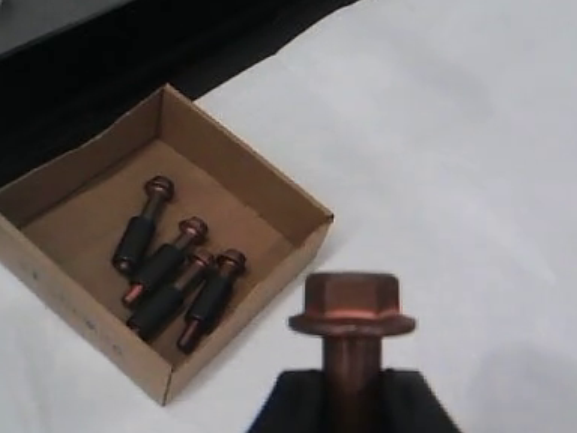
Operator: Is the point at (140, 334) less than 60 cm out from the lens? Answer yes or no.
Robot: Yes.
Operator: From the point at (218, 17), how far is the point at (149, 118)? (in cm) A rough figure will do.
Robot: 16
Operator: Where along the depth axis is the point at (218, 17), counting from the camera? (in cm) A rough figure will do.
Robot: 63
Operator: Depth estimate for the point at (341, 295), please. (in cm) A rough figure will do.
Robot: 11
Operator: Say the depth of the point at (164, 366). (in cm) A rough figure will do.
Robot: 40
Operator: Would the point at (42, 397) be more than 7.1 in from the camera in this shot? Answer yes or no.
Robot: Yes.
